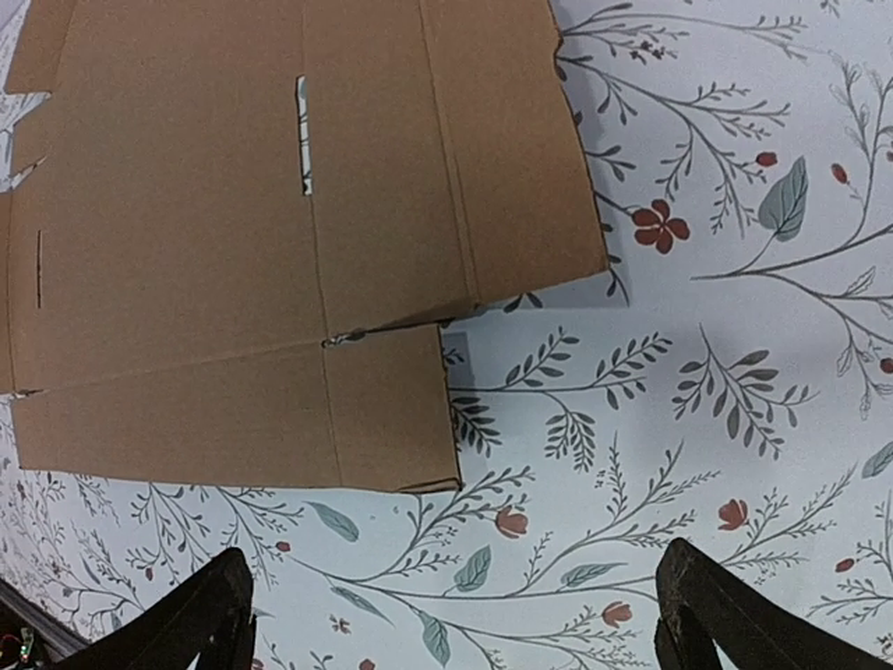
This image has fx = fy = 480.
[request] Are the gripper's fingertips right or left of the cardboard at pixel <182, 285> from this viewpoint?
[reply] Right
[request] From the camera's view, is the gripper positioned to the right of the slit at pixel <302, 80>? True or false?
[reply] True
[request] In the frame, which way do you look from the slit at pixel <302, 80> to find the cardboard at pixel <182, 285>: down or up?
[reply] Down
